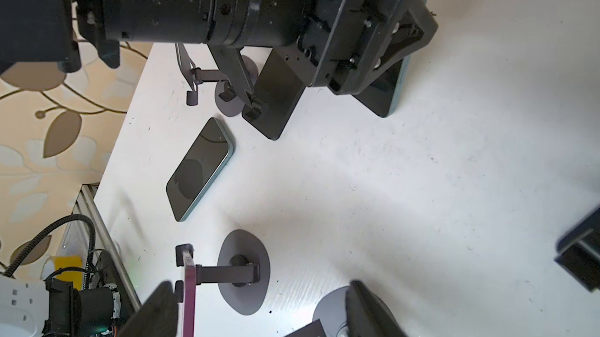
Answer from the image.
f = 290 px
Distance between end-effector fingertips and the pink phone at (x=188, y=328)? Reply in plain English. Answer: The fingertips are 4.8 inches from the pink phone at (x=188, y=328).
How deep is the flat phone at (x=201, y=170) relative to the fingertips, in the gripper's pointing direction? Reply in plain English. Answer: Something like 11.4 inches.
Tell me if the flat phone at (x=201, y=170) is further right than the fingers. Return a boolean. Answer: false
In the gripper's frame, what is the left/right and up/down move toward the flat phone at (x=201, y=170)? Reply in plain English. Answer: To center the flat phone at (x=201, y=170) on the tool axis, the gripper moves 3.3 inches left and 5.8 inches down.
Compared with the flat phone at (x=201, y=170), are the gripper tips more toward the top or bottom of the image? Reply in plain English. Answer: The gripper tips are closer to the bottom edge than the flat phone at (x=201, y=170).
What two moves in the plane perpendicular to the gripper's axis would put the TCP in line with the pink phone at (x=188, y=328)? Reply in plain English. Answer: The in-plane displacement from the gripper axis to the pink phone at (x=188, y=328) amounts to 1.8 inches left and 4.0 inches down.
